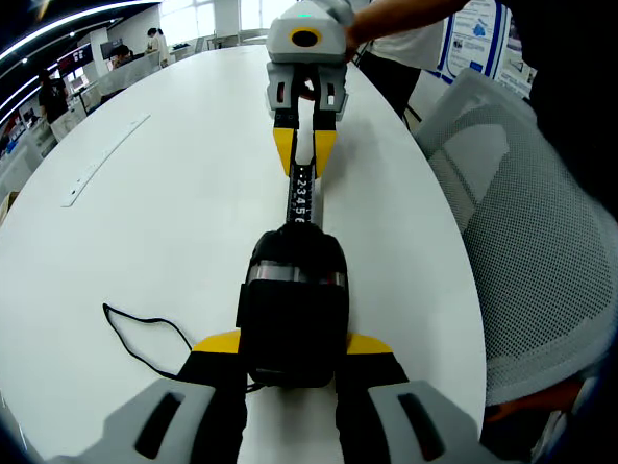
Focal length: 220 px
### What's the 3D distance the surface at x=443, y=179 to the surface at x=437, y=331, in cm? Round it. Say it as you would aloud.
one hundred sixty-six centimetres

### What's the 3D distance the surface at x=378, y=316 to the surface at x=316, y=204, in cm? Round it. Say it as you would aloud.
twelve centimetres

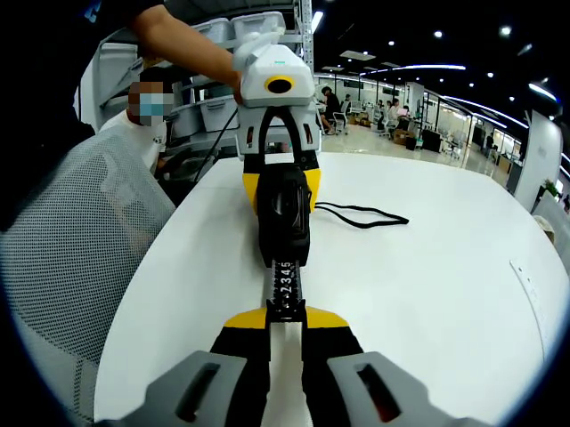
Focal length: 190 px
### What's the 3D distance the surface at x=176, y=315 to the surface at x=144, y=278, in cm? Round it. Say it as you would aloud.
seven centimetres

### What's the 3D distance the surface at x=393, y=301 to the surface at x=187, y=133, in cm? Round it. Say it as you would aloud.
one hundred forty-two centimetres

